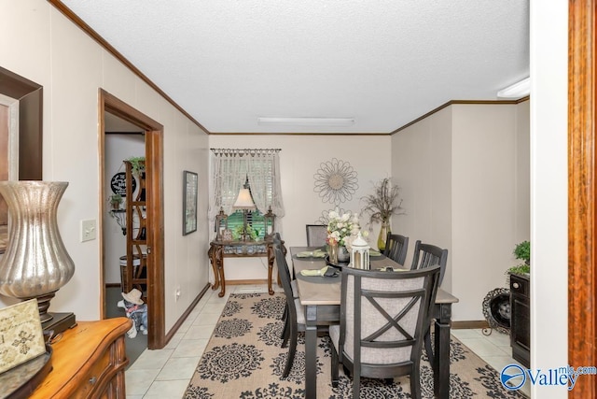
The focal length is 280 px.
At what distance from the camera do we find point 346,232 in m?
2.72

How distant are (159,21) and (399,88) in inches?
83.7

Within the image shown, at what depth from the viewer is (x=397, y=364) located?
5.67 feet

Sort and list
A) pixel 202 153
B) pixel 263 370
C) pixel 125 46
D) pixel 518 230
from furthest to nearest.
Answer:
pixel 202 153 → pixel 518 230 → pixel 263 370 → pixel 125 46

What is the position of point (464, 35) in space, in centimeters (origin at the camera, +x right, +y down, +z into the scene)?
(108, -107, 185)

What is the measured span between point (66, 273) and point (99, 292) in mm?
1011

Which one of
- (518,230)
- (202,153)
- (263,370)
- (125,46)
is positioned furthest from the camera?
(202,153)

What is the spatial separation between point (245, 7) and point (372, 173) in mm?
3739

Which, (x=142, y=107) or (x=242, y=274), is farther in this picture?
(x=242, y=274)

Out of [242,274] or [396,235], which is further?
[242,274]

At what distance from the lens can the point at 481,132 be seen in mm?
3186

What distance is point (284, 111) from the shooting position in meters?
3.53

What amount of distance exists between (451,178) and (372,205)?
1.75 m

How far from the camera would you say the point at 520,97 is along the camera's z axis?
9.92 ft

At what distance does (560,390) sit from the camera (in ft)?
2.79

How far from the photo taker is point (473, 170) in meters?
3.19

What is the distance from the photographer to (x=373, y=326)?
1.69 meters

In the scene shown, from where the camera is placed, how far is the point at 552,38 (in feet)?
2.86

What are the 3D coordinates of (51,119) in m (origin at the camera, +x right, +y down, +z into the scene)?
(-1.30, -0.42, 1.50)

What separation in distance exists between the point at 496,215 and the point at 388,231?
5.31 feet

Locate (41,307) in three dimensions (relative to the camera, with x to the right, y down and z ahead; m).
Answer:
(-0.95, 0.40, 1.05)

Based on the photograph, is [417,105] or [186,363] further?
[417,105]

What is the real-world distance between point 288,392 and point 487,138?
325 centimetres
